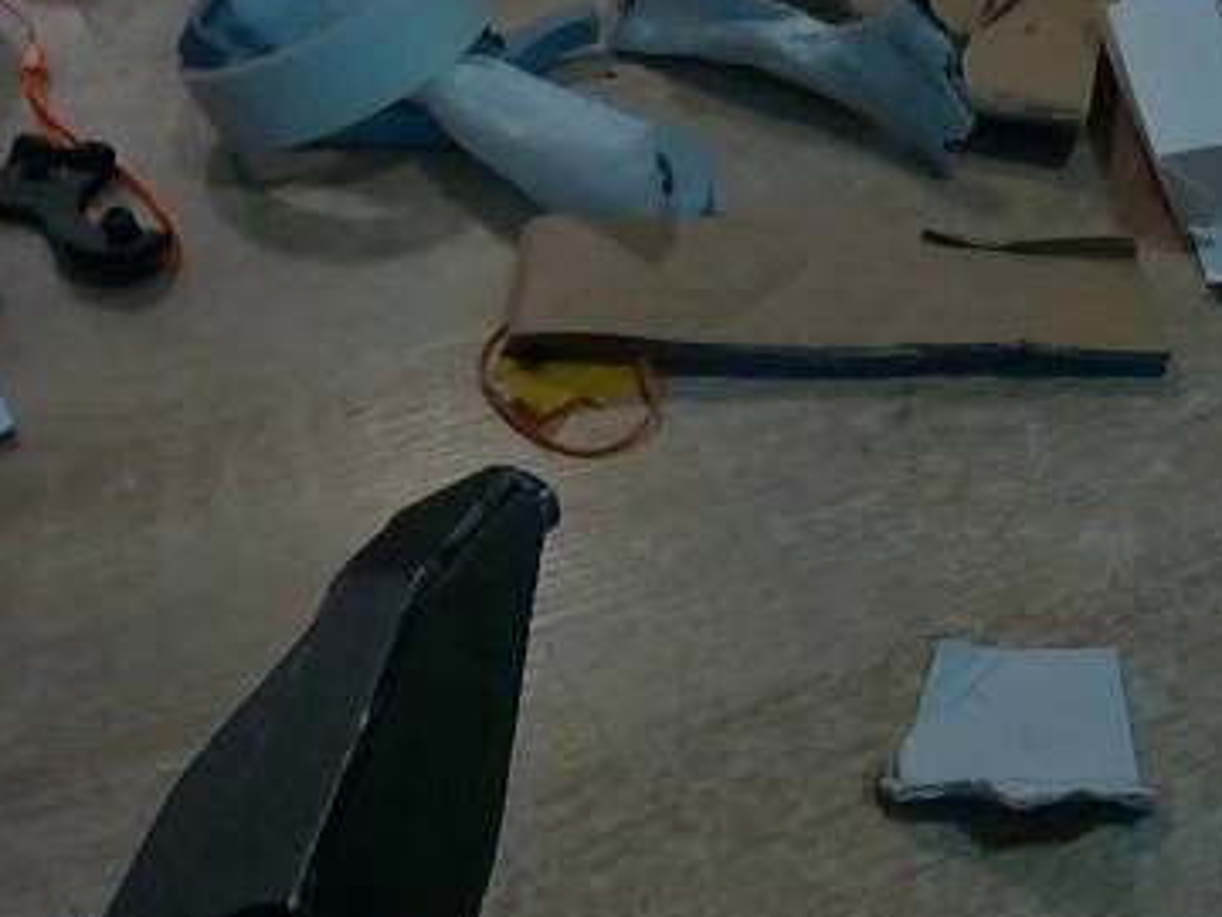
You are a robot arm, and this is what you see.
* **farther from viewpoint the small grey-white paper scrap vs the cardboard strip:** the cardboard strip
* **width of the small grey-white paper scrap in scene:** 3.7 cm
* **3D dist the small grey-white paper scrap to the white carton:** 16.7 cm
